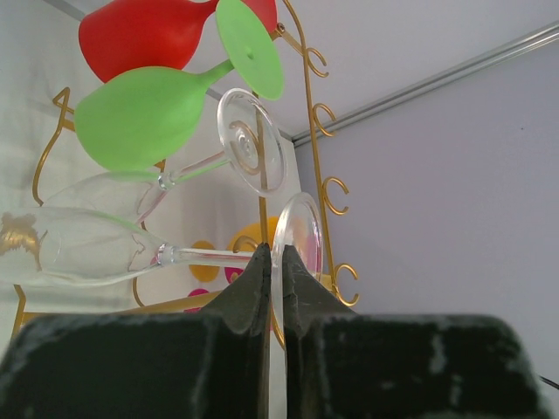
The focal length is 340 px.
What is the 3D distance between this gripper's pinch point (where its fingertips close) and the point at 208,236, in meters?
0.509

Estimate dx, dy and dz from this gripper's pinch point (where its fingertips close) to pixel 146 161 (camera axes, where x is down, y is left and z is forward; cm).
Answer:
(-6.1, 11.8, 15.0)

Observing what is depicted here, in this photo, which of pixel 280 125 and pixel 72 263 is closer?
pixel 72 263

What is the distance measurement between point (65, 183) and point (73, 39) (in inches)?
9.31

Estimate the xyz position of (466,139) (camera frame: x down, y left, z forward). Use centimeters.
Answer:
(-17.3, -45.1, 82.3)

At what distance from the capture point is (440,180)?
2.769ft

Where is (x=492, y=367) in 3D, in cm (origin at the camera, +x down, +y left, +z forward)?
(1.4, -1.9, 3.1)

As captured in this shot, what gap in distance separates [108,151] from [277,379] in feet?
0.851

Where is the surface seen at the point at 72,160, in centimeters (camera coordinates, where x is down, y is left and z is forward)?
(-6.8, 28.6, 46.0)

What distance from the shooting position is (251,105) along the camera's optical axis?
0.220 m

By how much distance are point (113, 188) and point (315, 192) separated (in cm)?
79.3

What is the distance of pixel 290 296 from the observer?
3.49 inches

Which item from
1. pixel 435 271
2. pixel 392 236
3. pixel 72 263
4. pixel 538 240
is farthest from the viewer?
pixel 392 236

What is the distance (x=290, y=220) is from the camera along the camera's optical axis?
0.159m

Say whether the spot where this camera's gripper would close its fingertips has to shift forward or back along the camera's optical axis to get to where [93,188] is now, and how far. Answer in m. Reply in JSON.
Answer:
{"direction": "forward", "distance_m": 0.124}

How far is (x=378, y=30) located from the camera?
69.2 centimetres

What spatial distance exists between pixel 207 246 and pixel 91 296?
0.229m

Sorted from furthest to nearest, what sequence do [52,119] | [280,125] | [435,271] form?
[280,125] → [435,271] → [52,119]

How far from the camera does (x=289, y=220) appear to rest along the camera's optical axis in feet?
0.517

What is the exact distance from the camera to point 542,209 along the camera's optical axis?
2.364 feet

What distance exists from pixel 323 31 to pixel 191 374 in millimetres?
745

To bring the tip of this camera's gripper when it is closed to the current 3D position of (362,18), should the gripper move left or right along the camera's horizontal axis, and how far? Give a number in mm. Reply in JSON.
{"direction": "right", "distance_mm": 157}

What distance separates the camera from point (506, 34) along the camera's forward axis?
2.506ft

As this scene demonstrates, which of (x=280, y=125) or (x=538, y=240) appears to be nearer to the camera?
(x=538, y=240)

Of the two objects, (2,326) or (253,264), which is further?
(2,326)

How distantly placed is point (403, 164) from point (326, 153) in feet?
0.781

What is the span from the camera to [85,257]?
192mm
